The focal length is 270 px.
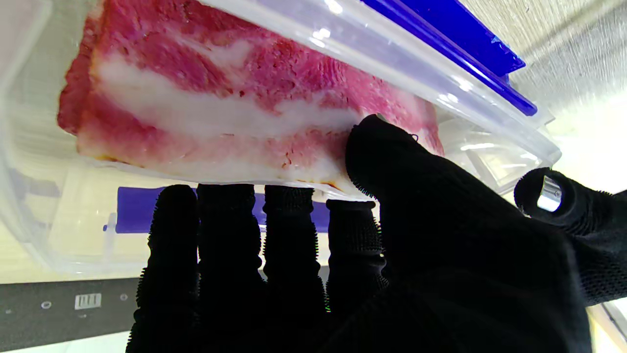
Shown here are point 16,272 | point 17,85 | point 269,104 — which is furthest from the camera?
point 16,272

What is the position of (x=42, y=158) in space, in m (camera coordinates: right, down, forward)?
(-0.143, -0.011, 0.144)

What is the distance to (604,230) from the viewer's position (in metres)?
0.119

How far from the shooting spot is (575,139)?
0.915 ft

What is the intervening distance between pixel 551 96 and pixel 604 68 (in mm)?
32

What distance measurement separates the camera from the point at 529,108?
11.6 centimetres

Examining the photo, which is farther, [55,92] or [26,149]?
[26,149]

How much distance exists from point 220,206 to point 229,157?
20 millimetres

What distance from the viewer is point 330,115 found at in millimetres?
92

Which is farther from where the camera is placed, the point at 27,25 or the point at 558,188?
the point at 558,188

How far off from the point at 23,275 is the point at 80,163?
0.237 m

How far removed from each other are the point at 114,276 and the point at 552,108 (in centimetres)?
50.2

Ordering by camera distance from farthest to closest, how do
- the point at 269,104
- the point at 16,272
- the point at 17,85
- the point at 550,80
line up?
the point at 16,272 → the point at 550,80 → the point at 17,85 → the point at 269,104

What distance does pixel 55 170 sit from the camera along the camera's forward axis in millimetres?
154

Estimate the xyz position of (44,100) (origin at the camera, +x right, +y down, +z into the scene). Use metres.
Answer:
(-0.114, -0.034, 0.116)

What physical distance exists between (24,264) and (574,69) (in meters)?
0.489

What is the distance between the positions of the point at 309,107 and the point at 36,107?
0.410 ft

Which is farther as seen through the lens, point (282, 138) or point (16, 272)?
point (16, 272)

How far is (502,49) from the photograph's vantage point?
115 mm

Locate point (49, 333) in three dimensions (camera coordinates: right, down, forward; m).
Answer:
(-0.283, 0.173, 0.292)

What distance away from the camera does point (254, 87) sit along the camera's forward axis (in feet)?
0.274

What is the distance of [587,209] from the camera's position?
0.117 meters

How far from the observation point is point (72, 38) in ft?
0.320
